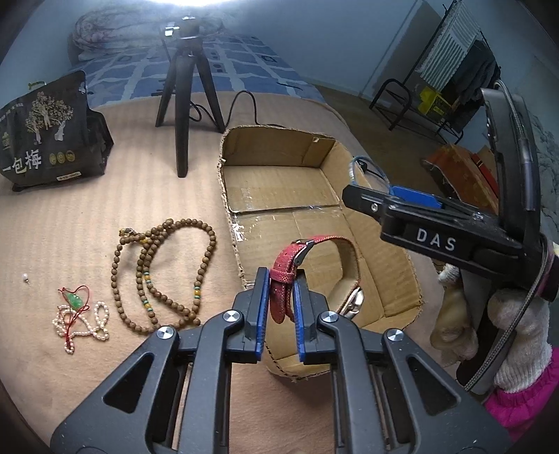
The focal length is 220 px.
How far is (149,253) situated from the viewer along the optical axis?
0.186 metres

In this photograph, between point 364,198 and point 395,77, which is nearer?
point 364,198

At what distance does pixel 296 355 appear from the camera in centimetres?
17.3

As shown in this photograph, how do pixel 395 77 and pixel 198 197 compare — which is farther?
pixel 395 77

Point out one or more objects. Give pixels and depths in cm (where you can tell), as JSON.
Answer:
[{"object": "tripod", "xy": [185, 105], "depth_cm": 21.1}, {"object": "cardboard box", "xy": [290, 150], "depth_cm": 29.1}, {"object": "red watch", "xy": [290, 276], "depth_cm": 10.7}, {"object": "tan blanket", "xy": [70, 217]}]

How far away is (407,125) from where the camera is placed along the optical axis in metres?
1.699

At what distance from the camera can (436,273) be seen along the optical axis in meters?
0.310

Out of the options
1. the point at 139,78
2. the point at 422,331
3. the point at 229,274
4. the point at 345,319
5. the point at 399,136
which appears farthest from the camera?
the point at 399,136

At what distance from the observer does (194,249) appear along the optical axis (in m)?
0.208

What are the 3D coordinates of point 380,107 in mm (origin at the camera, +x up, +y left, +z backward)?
(1062, -936, -1667)

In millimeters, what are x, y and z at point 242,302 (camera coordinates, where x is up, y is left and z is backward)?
(-36, 17, -89)

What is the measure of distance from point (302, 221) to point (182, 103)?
0.206 metres

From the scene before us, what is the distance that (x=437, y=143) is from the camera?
75.45 inches

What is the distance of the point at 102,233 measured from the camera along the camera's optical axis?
178mm

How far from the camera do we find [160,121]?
28.9 cm

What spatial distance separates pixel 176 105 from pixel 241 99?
231 millimetres

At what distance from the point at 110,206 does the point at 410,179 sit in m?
1.378

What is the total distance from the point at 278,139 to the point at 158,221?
0.181 metres
